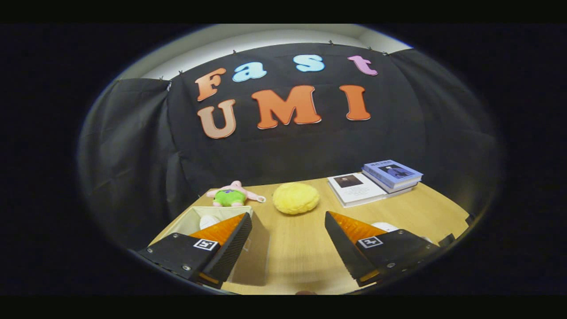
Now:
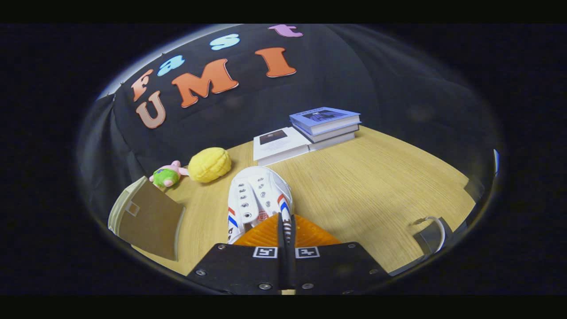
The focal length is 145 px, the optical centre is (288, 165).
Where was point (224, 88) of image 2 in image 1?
[307, 121]
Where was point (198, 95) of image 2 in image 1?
[279, 120]
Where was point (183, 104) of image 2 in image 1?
[260, 125]
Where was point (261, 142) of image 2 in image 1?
[341, 185]
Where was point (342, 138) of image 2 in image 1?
[404, 190]
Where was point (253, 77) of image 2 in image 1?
[333, 114]
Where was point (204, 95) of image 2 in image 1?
[286, 122]
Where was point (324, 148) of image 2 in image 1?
[392, 197]
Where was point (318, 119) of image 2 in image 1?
[396, 175]
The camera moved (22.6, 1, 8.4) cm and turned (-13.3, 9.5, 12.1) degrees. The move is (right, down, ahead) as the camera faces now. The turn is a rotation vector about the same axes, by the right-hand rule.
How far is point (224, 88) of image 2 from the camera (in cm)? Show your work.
In image 1: (307, 121)
Lens distortion: too large to triangulate
Depth ≈ 59.8 cm
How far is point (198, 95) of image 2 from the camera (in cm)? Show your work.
In image 1: (279, 120)
Lens distortion: too large to triangulate
Depth ≈ 57.9 cm
